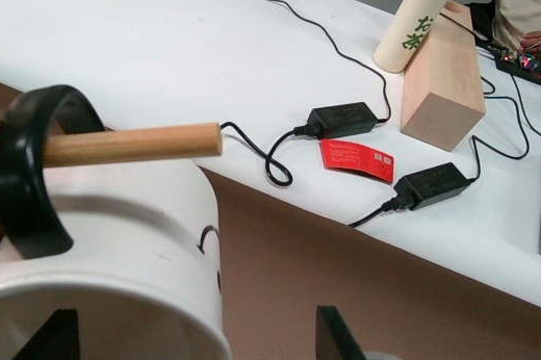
In this camera frame, the fingers aim at the wooden peg once they move up.
Measured sideways from the fingers, the position of the wooden peg is 1.6 centimeters left.
